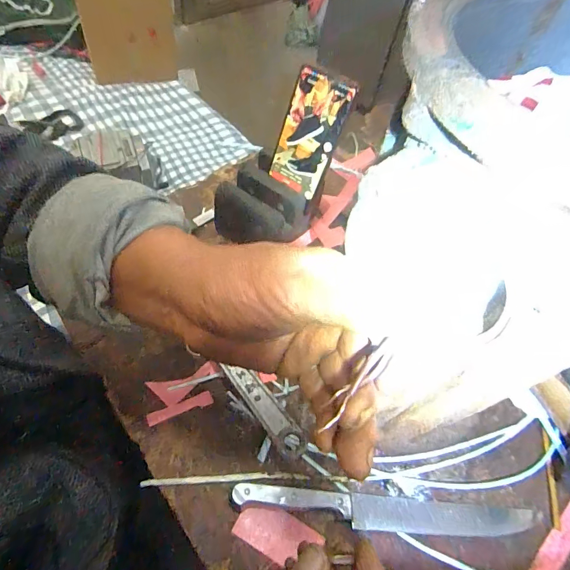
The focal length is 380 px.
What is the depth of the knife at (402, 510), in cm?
35.7
